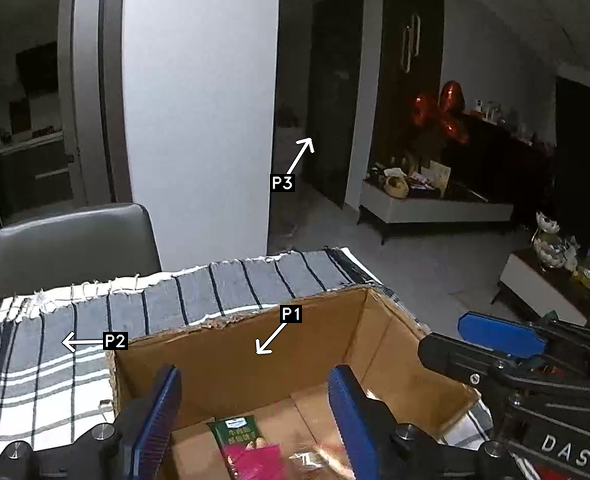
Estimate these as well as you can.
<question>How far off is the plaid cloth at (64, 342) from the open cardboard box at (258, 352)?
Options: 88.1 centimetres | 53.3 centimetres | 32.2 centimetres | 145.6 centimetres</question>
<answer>32.2 centimetres</answer>
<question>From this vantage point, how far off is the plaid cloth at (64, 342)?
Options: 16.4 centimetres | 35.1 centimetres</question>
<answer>35.1 centimetres</answer>
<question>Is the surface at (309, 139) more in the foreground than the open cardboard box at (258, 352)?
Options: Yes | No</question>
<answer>No</answer>
